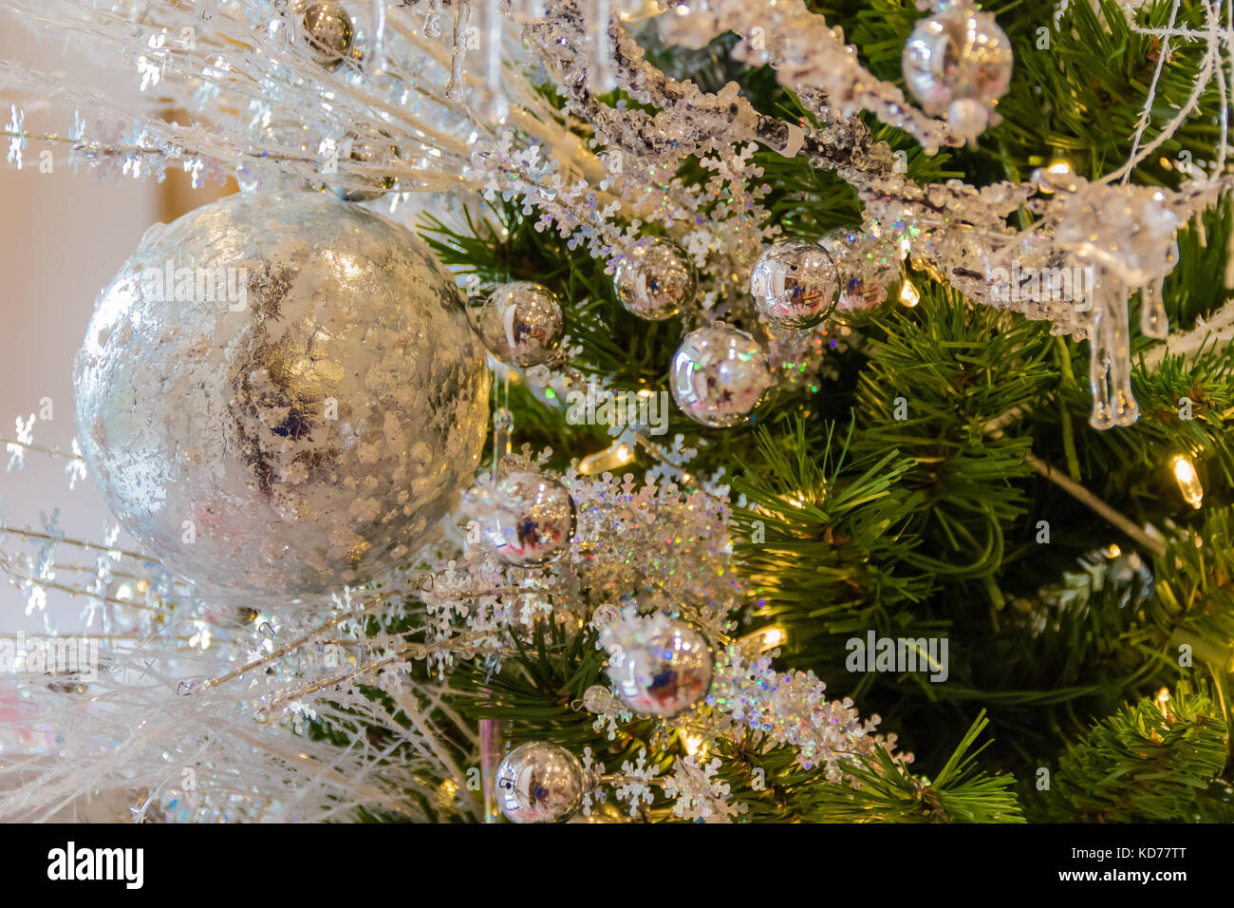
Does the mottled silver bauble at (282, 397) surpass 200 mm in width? no
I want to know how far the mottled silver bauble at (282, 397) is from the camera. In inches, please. 11.5 in
